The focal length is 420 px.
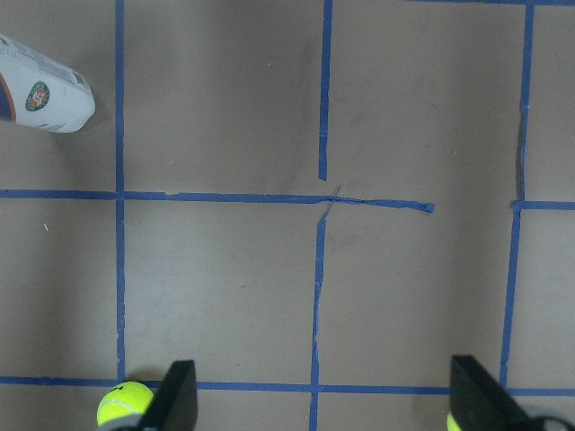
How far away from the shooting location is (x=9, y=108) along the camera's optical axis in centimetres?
35.8

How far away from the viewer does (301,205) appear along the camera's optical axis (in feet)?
1.659

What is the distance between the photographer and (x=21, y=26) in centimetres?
48.5

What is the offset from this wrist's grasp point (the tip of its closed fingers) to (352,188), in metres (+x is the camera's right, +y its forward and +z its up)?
(0.065, 0.344, 0.093)

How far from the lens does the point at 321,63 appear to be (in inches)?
19.29

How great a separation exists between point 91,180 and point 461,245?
1.498 ft

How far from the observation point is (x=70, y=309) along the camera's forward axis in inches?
20.36

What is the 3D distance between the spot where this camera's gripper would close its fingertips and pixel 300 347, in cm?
37.7

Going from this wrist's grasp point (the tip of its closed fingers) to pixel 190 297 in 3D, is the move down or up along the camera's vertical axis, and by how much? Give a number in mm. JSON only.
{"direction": "down", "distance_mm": 42}

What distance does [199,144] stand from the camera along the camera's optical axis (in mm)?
498

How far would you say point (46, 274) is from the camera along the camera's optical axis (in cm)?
51.3

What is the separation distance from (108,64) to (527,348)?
0.620 m

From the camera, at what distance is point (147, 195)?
0.504 meters

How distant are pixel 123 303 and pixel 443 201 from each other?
1.353 feet

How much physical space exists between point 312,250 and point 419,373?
0.679 ft

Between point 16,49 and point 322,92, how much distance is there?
30.6 cm

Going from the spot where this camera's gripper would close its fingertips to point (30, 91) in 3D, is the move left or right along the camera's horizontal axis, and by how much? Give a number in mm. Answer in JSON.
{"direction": "left", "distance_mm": 243}

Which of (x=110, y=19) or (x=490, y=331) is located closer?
(x=110, y=19)

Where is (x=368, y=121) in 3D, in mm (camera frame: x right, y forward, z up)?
(95, 497, 114)

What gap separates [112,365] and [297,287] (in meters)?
0.253

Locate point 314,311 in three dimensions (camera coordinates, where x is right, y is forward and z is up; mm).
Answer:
(31, 518, -117)

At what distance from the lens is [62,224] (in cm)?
50.7

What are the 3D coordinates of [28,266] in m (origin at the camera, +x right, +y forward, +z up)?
(-0.321, 0.512, -0.061)
